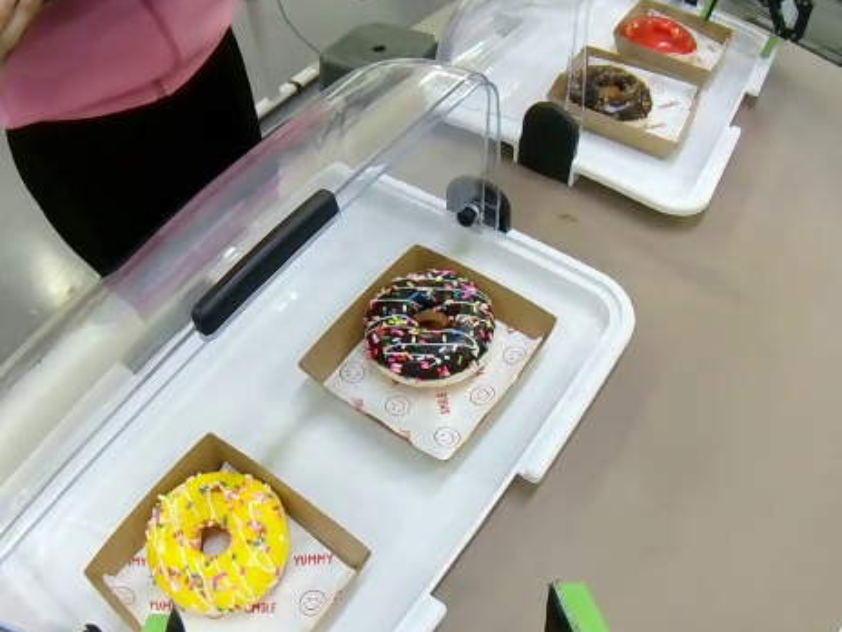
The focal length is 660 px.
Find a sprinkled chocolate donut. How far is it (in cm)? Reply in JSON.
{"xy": [430, 320], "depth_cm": 45.6}
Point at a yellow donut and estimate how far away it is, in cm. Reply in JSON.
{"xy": [233, 502], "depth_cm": 40.8}
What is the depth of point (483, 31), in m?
0.492
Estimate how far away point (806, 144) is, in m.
0.574
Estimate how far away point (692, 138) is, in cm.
57.4
